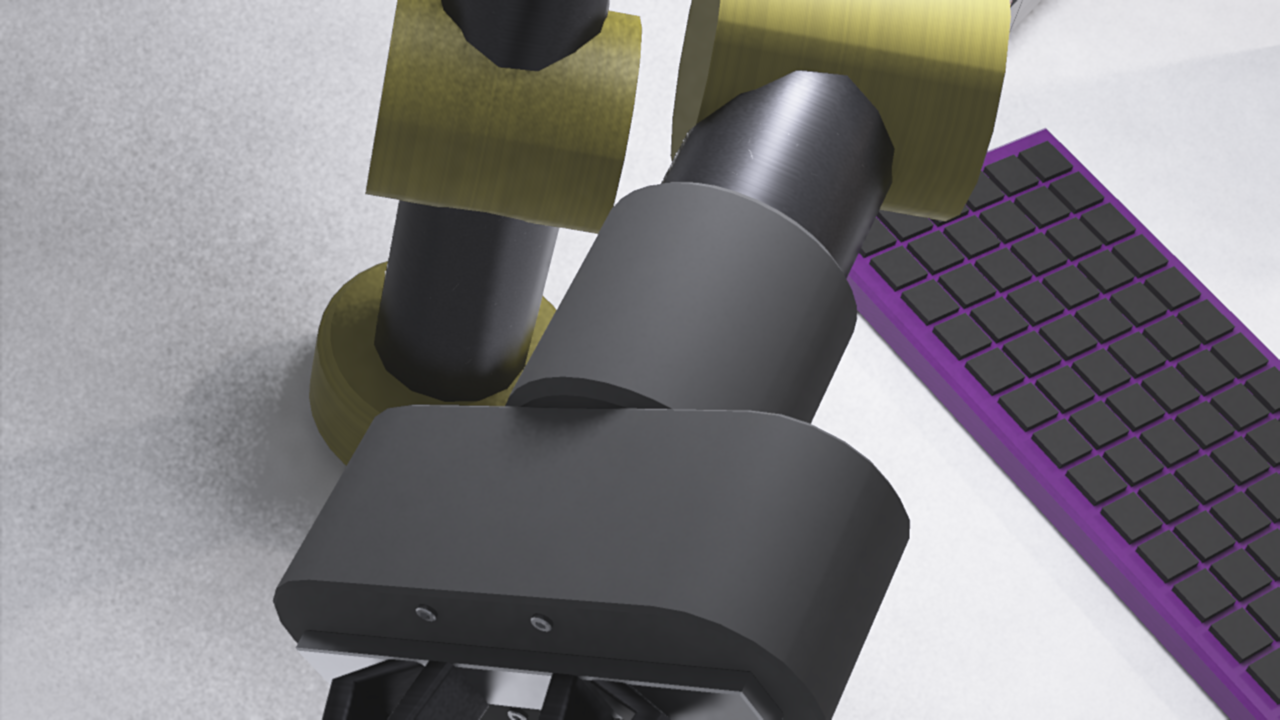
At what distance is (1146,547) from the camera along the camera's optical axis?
35.62 inches

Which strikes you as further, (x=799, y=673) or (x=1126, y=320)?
(x=1126, y=320)

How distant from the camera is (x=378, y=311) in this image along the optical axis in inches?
34.49

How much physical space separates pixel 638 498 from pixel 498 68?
0.780ft

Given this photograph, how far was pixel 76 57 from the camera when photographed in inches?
38.72

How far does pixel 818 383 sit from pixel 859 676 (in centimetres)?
26.9

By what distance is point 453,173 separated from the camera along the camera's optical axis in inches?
30.37

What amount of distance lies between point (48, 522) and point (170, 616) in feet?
0.176

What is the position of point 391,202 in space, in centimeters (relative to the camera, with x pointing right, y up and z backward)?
(-9.3, 5.9, -96.6)

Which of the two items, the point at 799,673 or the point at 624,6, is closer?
the point at 799,673

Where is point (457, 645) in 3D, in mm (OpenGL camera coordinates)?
(-42, -65, -588)

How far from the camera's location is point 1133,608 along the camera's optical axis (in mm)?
903

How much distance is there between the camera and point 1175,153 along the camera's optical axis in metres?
1.075

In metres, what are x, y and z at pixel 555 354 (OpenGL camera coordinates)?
(-0.020, 0.001, -0.599)

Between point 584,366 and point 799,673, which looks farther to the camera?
point 584,366

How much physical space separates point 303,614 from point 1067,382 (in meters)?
0.417

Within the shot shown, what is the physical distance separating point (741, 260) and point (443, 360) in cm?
25.8

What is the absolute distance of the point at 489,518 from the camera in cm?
58.1

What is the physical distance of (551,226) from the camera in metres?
0.816

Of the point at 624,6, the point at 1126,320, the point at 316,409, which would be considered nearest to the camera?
the point at 316,409

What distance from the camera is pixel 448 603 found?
57.3cm

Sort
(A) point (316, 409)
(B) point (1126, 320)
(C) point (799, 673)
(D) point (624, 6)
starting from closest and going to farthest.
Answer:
(C) point (799, 673) → (A) point (316, 409) → (B) point (1126, 320) → (D) point (624, 6)

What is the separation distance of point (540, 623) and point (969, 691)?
0.341 m
